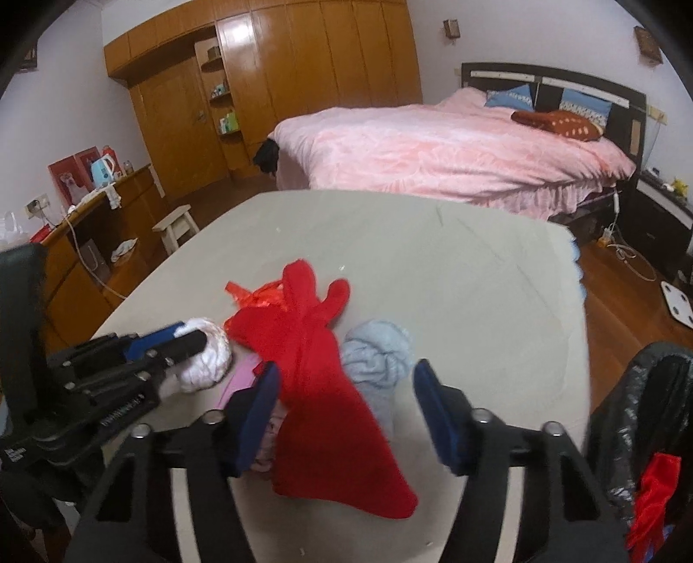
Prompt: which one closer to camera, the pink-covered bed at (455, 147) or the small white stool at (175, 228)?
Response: pink-covered bed

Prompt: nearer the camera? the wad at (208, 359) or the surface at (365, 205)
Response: wad at (208, 359)

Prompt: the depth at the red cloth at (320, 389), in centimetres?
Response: 12.5

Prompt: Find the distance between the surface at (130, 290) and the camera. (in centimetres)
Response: 109.0

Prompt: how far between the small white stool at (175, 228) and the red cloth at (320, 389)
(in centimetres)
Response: 189.0

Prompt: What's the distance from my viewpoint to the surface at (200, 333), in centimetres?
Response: 16.8

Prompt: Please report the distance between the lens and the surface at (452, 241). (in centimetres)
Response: 27.4

